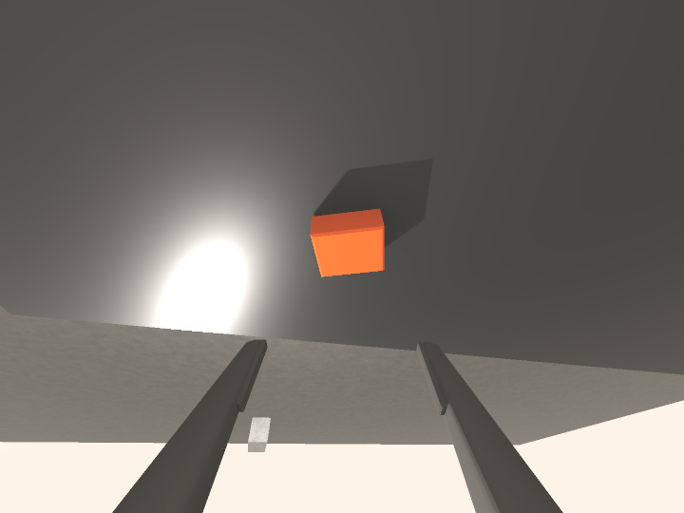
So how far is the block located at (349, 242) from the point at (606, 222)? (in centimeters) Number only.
19.7
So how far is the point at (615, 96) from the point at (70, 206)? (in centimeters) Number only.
32.4
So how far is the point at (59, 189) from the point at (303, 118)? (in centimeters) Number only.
15.9
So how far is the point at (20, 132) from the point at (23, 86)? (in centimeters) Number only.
2.7
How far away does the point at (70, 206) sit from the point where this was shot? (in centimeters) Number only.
16.4
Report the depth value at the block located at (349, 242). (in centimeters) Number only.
16.5
